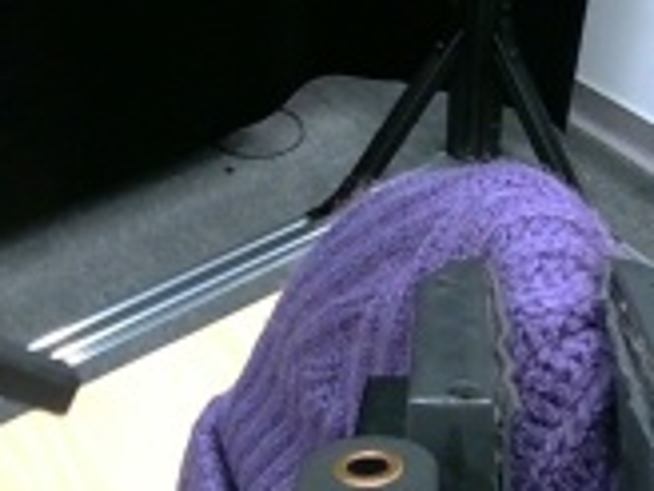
From the viewpoint of this photo, point x=213, y=341 is 61cm away.
In the comparison between point x=249, y=73 and point x=73, y=445, the closer to the camera is point x=73, y=445.
Relative to the camera, point x=544, y=213 sits at a depth of 13cm.
Going straight from point x=448, y=1 to point x=73, y=445 covers 146cm.
By my estimate, point x=496, y=81 is 161cm from the camera.
